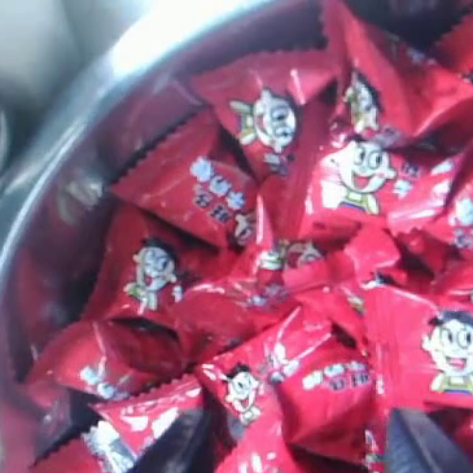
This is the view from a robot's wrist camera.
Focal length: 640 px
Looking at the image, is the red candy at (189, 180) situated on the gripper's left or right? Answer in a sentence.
The red candy at (189, 180) lies to the gripper's left.
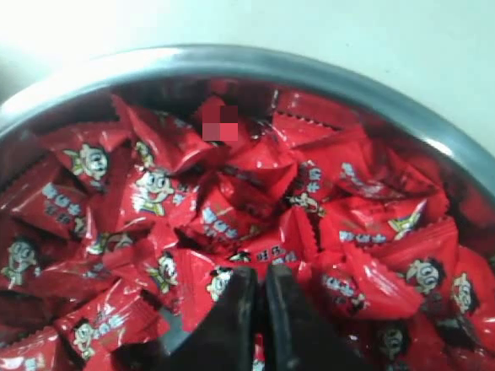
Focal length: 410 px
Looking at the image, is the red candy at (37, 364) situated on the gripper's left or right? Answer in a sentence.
The red candy at (37, 364) lies to the gripper's left.
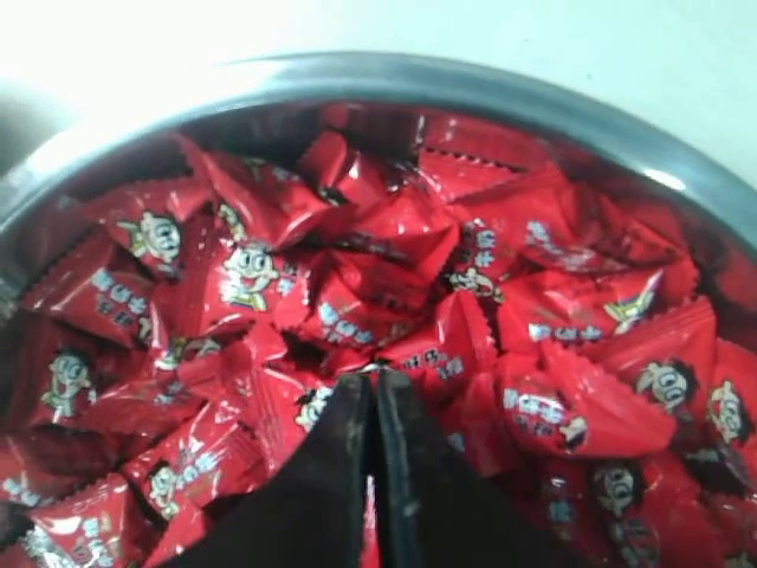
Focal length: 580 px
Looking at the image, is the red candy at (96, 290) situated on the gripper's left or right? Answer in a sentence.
The red candy at (96, 290) lies to the gripper's left.
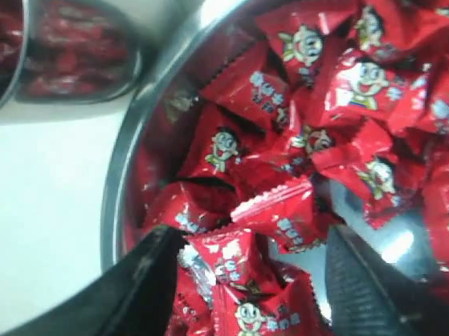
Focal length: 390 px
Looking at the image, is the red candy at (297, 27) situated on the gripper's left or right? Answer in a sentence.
The red candy at (297, 27) lies to the gripper's right.
